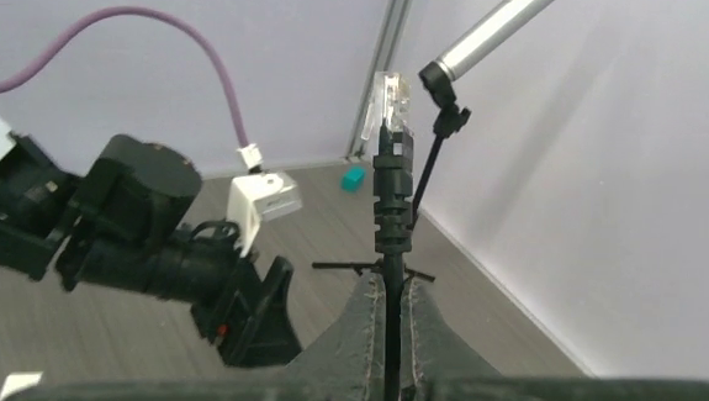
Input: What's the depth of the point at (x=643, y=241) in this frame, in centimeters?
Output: Maybe 66 centimeters.
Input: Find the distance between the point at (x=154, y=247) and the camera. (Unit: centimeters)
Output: Maybe 41 centimeters.
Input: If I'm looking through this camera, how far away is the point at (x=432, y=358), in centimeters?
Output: Somewhere near 9 centimeters.
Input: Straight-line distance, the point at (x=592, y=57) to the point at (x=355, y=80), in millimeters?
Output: About 470 millimeters.
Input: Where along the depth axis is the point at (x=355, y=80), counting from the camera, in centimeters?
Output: It's roughly 104 centimeters from the lens.
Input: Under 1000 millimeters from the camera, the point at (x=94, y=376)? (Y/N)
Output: Y
